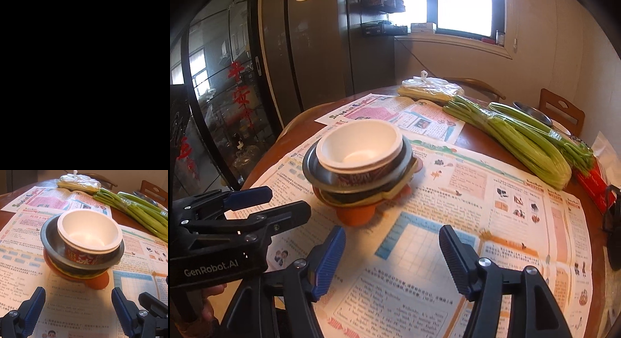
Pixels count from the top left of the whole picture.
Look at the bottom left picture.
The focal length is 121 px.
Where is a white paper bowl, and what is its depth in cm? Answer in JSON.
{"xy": [89, 233], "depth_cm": 24.2}
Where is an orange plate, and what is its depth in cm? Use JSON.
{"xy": [97, 282], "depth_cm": 19.2}
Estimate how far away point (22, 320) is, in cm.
6.8
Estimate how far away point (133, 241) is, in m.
0.335
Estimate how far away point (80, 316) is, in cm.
17.7
